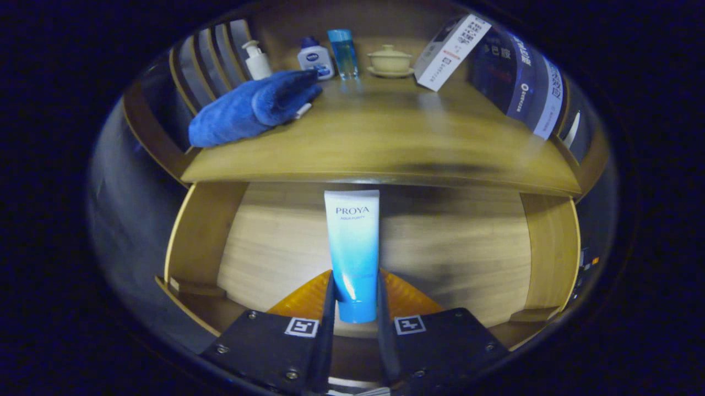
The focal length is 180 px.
The distance between the lens and the table located at [385, 143] is six inches.
The distance between the lens and the open drawer located at [275, 242] is nine inches.
The distance between the lens and the blue tube located at [353, 247] is five inches.
The distance between the lens and the point at [287, 246] is nine inches.
The distance between the lens and the point at [224, 292] is eight inches.
The distance between the lens and the point at [370, 221] is five inches.
Measured in 3D, the distance from the open drawer located at [275, 242] to the blue tube located at [353, 247] is seven inches.
